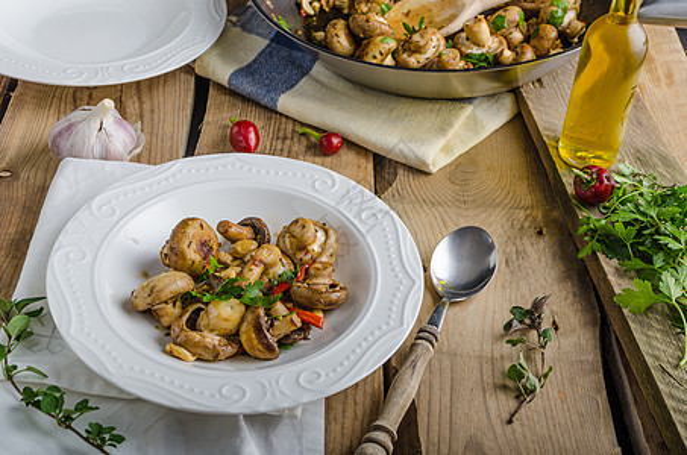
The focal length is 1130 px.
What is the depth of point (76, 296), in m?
0.665
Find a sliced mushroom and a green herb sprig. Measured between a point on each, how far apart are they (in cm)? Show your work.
Sliced mushroom: pixel (200, 338), depth ~ 64.5 cm
Green herb sprig: pixel (540, 345), depth ~ 70.1 cm
Gap across the image ~ 20.4 cm
Depth gap = 70.1 - 64.5 = 5.6 cm
Distance = sqrt(gap across the image**2 + depth gap**2) = sqrt(20.4**2 + 5.6**2) = 21.2 cm
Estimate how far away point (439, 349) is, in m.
0.702
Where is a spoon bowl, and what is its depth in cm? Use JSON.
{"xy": [463, 263], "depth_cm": 74.3}
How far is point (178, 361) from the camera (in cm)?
64.1
